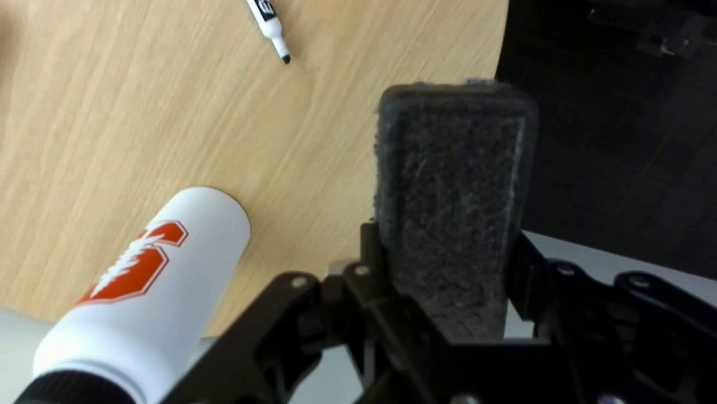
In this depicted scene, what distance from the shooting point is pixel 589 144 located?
49.38 inches

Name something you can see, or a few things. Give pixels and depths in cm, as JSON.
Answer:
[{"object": "duster", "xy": [456, 184], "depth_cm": 13.7}]

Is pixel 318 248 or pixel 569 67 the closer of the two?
pixel 318 248

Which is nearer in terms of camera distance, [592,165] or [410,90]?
[410,90]

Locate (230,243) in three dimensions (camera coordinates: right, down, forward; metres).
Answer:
(-0.127, 0.039, 0.400)

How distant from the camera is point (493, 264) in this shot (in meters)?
0.15

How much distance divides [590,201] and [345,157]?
121.3 cm

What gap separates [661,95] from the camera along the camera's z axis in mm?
1173

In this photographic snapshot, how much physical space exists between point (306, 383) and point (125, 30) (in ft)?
1.56

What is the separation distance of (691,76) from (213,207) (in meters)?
1.34

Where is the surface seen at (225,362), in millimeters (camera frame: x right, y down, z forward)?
(-29, 34, 87)

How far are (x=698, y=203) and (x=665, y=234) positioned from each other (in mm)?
134

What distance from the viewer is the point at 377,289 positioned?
0.373ft

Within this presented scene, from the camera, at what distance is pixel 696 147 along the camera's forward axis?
1.24 m

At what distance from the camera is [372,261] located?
131mm

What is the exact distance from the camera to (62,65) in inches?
14.48

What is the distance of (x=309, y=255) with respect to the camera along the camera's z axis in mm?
468

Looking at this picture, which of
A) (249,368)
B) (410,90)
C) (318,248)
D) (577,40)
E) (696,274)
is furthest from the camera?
(696,274)
